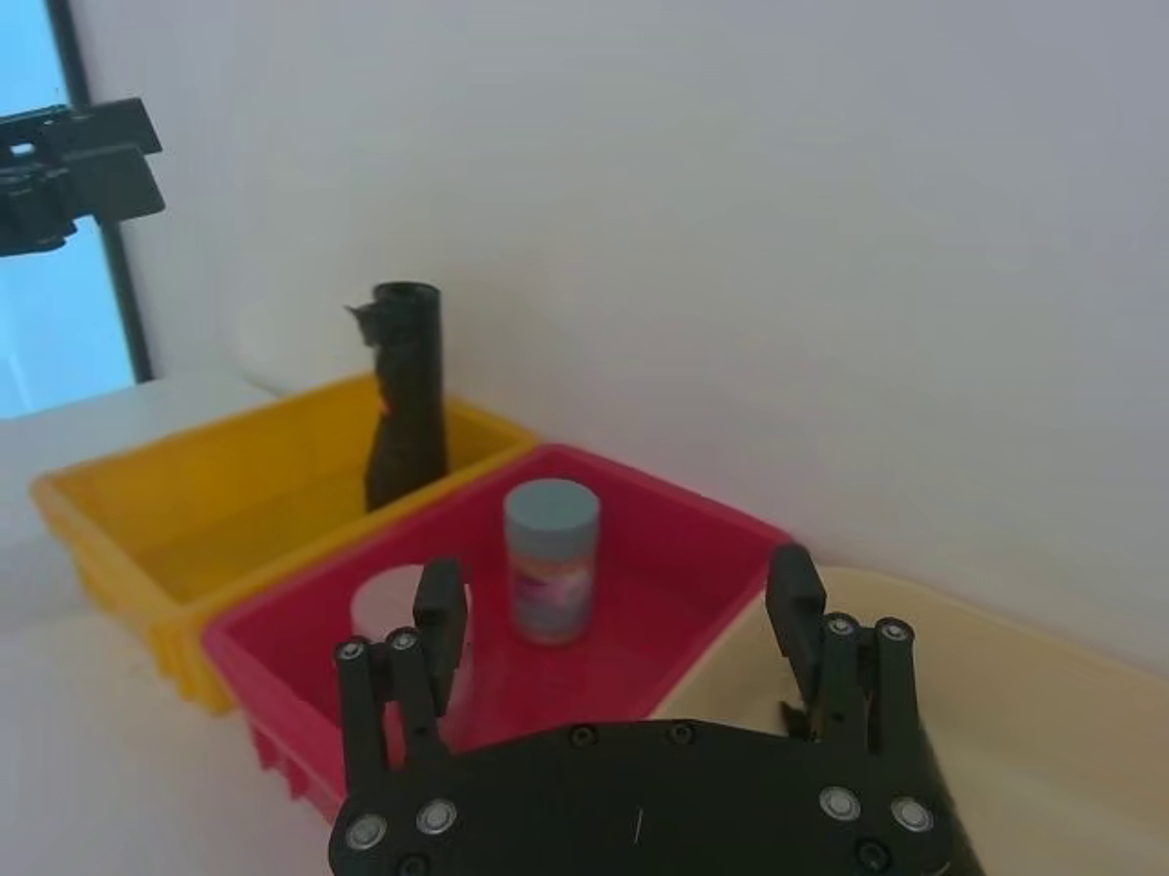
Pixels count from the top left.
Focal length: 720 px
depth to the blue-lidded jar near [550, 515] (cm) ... 36
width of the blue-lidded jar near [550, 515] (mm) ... 43
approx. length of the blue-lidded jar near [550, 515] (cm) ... 9
